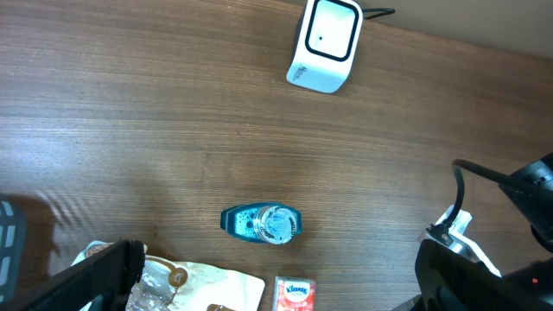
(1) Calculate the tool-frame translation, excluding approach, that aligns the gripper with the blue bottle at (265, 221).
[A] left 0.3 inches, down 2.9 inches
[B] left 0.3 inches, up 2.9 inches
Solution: A
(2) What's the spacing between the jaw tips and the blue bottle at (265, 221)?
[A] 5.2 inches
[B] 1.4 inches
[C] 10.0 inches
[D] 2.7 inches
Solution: A
